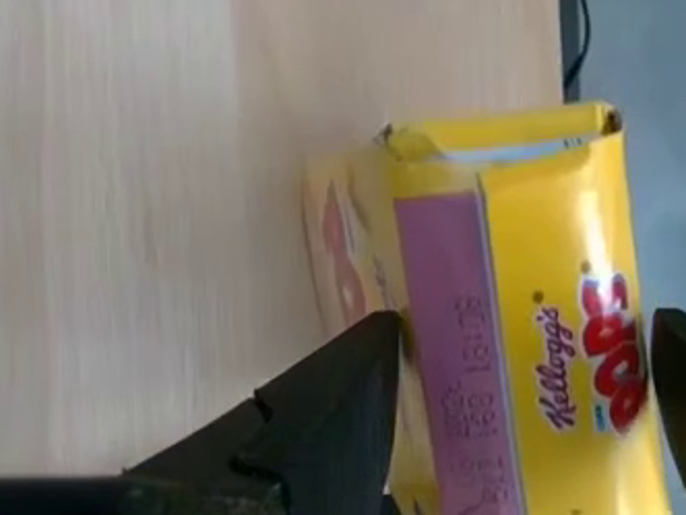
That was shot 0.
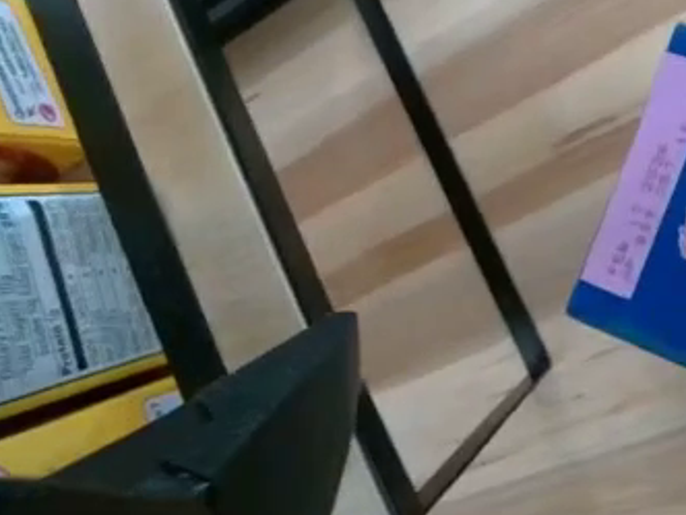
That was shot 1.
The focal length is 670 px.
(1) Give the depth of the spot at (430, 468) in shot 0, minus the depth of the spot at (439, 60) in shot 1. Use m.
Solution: -0.184
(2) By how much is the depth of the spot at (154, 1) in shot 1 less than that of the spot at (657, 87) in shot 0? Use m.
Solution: 1.102
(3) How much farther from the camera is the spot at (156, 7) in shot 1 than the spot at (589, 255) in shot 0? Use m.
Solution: 0.076
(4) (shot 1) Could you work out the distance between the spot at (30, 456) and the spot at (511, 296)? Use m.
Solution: 0.200
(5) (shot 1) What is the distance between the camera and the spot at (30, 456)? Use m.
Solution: 0.125
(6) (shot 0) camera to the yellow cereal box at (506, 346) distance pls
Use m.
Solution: 0.096
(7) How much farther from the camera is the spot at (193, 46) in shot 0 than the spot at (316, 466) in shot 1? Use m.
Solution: 0.116
